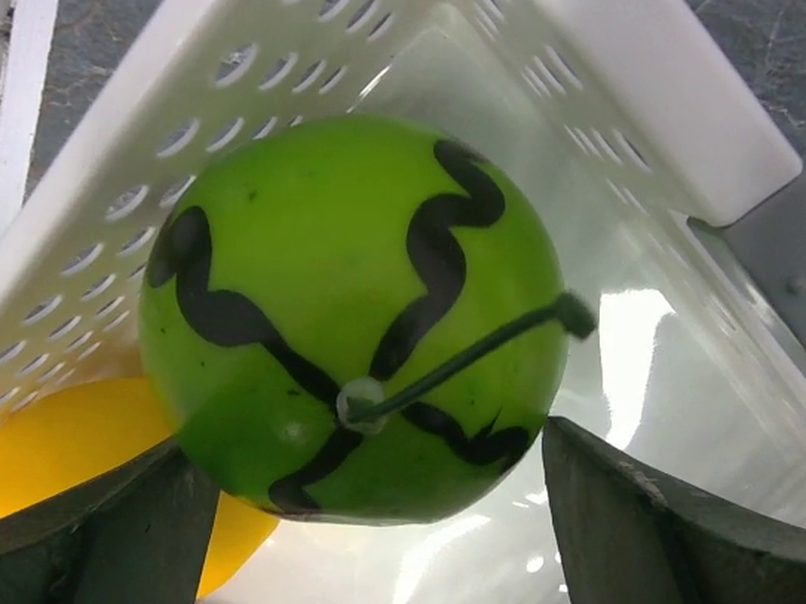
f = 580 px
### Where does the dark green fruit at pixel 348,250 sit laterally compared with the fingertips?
The lateral offset of the dark green fruit at pixel 348,250 from the gripper fingertips is 0.4 cm to the left.

